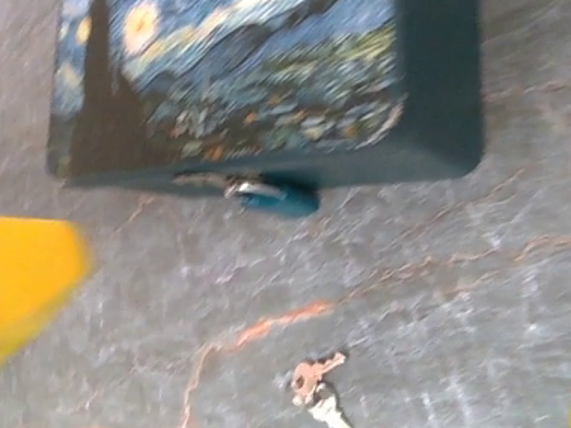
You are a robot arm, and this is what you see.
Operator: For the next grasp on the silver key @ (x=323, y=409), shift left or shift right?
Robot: Right
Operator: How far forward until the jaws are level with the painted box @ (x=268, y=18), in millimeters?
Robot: Approx. 127 millimeters
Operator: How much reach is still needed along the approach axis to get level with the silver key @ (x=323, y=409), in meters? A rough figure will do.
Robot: Approx. 0.11 meters
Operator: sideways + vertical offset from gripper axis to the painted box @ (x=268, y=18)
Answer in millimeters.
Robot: 3 millimeters left and 33 millimeters up
